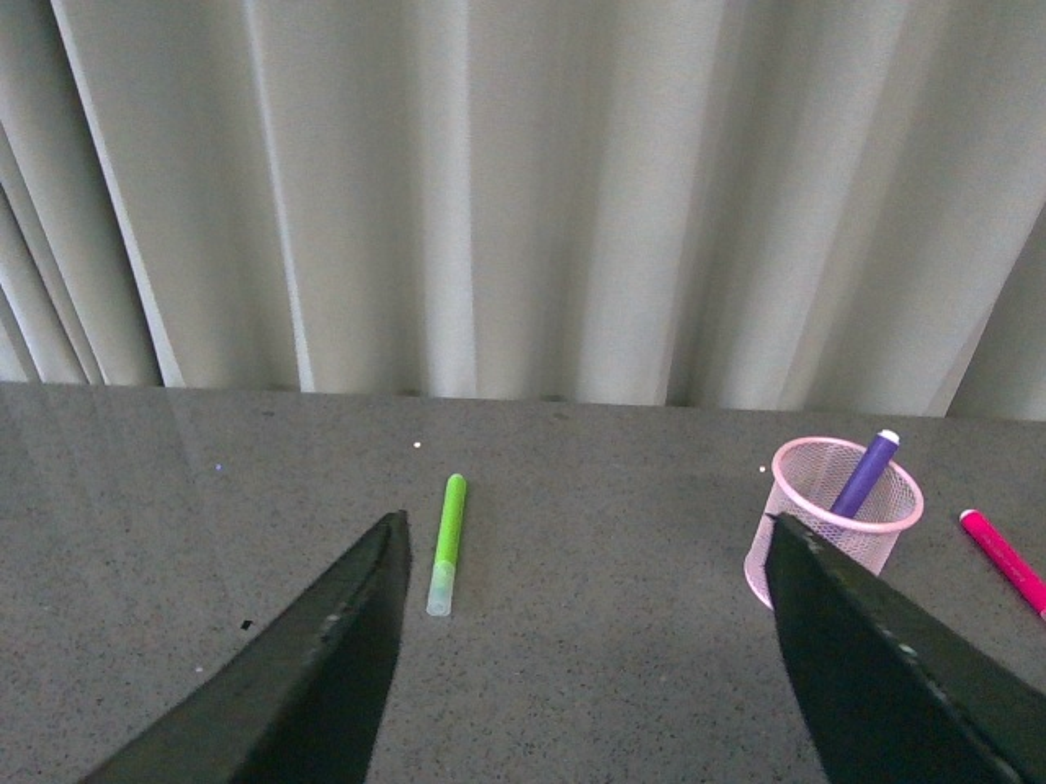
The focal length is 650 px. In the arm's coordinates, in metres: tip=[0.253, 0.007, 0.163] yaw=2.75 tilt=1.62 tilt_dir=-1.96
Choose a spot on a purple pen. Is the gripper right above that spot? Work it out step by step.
Purple pen: pixel (880, 449)
Spot straight below the gripper: below the picture
Error right in the picture ≈ 0.229 m
Error up in the picture ≈ 0.277 m
Picture right, in the arm's axes = (cos(yaw), sin(yaw)) = (cos(2.75), sin(2.75)) = (-0.924, 0.382)
Picture up, in the arm's axes = (-sin(yaw), cos(yaw)) = (-0.382, -0.924)
Move = error right × picture right + error up × picture up = 0.229 × (-0.924, 0.382) + 0.277 × (-0.382, -0.924) = (-0.317, -0.168) m
New position = tip + move = (0.253, 0.007) + (-0.317, -0.168) = (-0.064, -0.161) m
Distance to move = √((-0.317)² + (-0.168)²) = 0.359 m
Lined up (within 0.02 m)? 0.359 ≥ 0.02, so no
